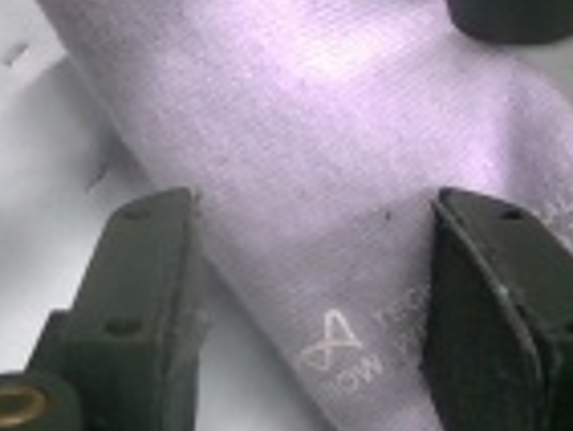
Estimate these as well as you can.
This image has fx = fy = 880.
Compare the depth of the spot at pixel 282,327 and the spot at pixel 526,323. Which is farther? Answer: spot at pixel 282,327
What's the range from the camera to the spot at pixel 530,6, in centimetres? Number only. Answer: 10.2
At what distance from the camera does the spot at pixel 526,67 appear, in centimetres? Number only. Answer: 10.3
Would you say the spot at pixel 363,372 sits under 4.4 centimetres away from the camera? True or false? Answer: False
